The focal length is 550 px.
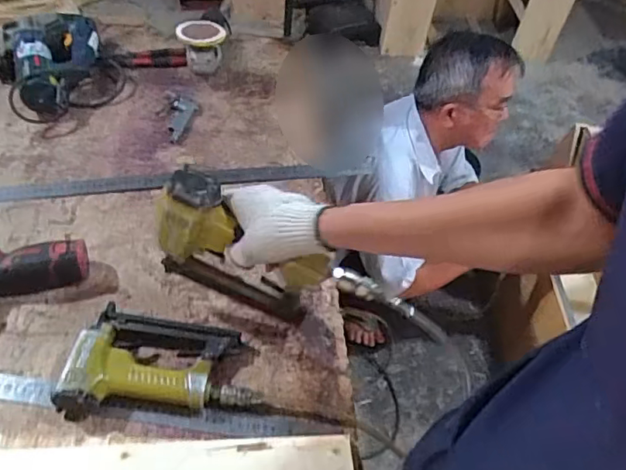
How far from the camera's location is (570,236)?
18.74 inches

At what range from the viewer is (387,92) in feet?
6.803

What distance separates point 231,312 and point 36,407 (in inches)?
10.00

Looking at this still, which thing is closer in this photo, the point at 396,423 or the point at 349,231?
the point at 349,231

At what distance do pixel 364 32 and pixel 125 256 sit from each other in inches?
72.93

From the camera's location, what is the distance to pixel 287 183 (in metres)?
0.894

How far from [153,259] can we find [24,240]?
0.199 m

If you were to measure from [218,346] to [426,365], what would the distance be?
3.250ft

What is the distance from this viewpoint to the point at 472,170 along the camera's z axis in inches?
57.14

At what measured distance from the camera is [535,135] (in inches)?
80.89

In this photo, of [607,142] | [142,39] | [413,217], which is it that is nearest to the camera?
[607,142]

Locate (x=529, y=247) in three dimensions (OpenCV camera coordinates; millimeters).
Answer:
(191, 11, 494)

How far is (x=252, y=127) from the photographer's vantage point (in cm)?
98.2

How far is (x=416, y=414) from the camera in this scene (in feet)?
4.777

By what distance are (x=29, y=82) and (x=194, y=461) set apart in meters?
0.719

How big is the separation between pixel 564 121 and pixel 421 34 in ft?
2.228

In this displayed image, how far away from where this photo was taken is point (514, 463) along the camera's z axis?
376 millimetres

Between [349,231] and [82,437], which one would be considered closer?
[349,231]

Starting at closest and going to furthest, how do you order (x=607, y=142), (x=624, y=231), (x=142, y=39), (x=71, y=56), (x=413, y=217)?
(x=624, y=231) < (x=607, y=142) < (x=413, y=217) < (x=71, y=56) < (x=142, y=39)

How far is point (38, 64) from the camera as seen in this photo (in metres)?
0.950

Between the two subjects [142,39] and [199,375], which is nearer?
[199,375]

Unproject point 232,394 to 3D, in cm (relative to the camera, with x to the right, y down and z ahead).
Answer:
(-9.5, 18.6, 64.3)

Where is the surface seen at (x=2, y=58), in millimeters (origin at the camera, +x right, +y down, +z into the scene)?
(-584, -332, 999)
